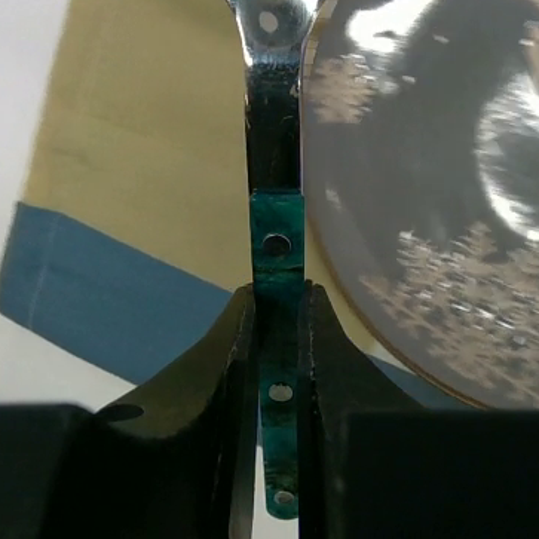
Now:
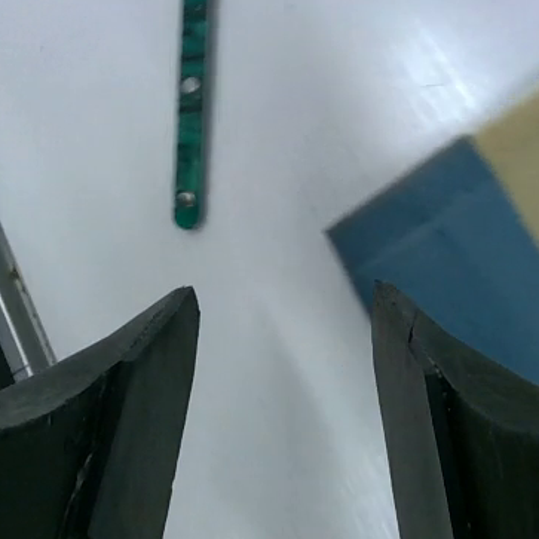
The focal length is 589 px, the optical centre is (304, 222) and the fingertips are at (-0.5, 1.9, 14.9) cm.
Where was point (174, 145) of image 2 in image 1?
out of view
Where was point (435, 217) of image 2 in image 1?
[44, 258]
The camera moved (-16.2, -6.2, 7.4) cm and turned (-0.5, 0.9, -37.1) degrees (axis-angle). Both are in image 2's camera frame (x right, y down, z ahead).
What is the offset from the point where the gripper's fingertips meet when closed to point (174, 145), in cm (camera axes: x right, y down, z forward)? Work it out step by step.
Match in image 1: out of view, so can't triangulate
Estimated depth: about 24.1 cm
Right of the camera = (x - centre x) * depth / focal length = (174 - 304) * 24.1 / 589 = -5.3 cm
Down from the camera = (y - centre y) * depth / focal length = (145 - 222) * 24.1 / 589 = -3.2 cm
From the fingertips = (right, down, depth) - fingertips = (-5.3, -3.2, 24.1) - (-0.5, 1.9, 14.9) = (-4.8, -5.1, 9.2) cm
Between the fingers? no
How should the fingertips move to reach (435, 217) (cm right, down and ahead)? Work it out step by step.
Match in image 1: (44, 258)
Lens distortion: small
Without the rotation = (44, 258) rotated by (0.5, -0.9, 37.1) degrees = (66, 85)
Disparity in x = 66 - 435 = -369 px
Pixels from centre = 66 - 304 = -238 px
Depth = (focal length * move right - pixels from centre * move ahead) / disparity = (589 * (-16.2) - (-238) * 7.4) / (-369) = (-9541.8 - (-1761.2)) / (-369) = -7780.6 / (-369) = 21.1 cm
Right of the camera = (x - centre x) * depth / focal length = (435 - 304) * 21.1 / 589 = 4.7 cm
Down from the camera = (y - centre y) * depth / focal length = (217 - 222) * 21.1 / 589 = -0.2 cm
From the fingertips = (right, down, depth) - fingertips = (4.7, -0.2, 21.1) - (-0.5, 1.9, 14.9) = (5.2, -2.1, 6.2) cm
Between the fingers? no
